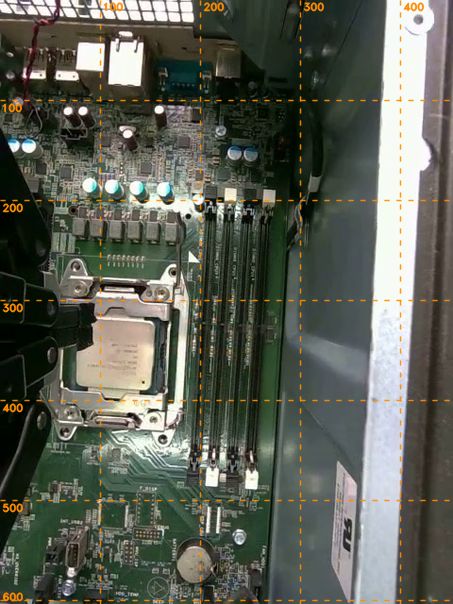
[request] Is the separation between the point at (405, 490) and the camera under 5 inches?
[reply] yep
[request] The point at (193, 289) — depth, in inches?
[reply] 8.3 inches
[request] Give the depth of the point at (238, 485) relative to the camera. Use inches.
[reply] 7.7 inches
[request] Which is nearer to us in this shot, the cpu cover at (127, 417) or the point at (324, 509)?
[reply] the point at (324, 509)
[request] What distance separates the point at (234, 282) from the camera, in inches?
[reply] 8.3 inches
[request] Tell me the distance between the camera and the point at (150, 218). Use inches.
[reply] 8.3 inches
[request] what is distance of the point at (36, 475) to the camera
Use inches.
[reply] 8.3 inches
